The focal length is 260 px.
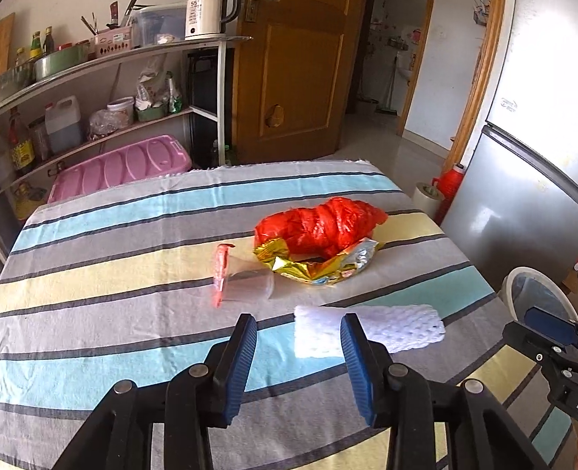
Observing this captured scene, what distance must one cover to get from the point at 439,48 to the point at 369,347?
8.744 ft

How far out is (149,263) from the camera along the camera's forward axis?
0.722 ft

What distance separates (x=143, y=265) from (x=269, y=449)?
18.9 cm

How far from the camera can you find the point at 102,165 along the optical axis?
760 millimetres

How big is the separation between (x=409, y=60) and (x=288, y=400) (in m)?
4.011

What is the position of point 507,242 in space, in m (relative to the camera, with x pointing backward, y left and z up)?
(-0.590, -0.664, -0.009)

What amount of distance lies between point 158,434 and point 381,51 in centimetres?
379.5

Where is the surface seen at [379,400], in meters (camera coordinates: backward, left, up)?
(-0.062, -0.026, -0.048)

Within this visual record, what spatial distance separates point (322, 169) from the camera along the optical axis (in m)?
0.383

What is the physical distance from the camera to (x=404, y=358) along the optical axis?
17.0 centimetres

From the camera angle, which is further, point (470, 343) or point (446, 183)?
point (446, 183)

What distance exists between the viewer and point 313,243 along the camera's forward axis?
0.226 meters

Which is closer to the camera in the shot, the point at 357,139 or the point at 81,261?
the point at 81,261

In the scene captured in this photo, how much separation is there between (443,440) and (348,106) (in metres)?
3.093

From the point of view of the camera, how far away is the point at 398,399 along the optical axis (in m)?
0.061

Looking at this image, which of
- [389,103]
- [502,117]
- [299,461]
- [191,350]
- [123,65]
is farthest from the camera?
[389,103]

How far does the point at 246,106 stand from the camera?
1.073 metres

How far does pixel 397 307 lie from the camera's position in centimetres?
17.7

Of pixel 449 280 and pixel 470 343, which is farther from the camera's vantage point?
pixel 449 280

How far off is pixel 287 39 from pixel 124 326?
4.122 feet

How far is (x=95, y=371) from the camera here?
135 mm

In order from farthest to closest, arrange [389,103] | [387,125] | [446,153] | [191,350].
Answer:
[389,103]
[387,125]
[446,153]
[191,350]

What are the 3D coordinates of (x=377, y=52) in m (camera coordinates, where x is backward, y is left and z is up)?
(-2.607, -1.091, 2.372)
